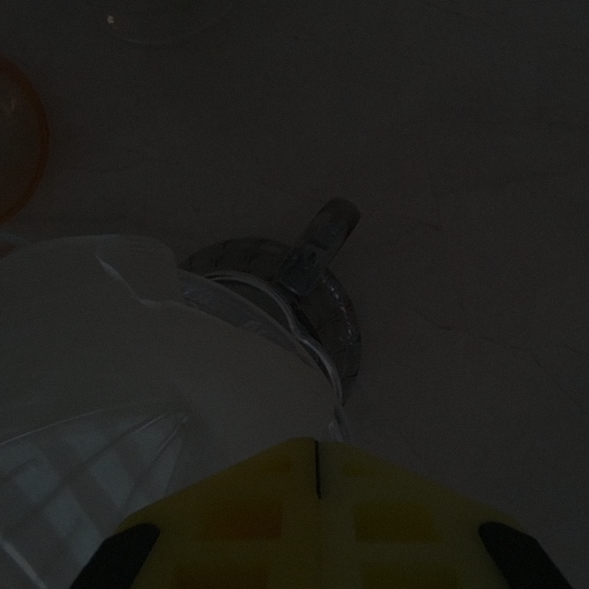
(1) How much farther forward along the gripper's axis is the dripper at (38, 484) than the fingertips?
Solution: 2.7 centimeters
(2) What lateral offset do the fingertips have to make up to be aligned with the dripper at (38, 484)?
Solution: Left: 7.1 centimeters
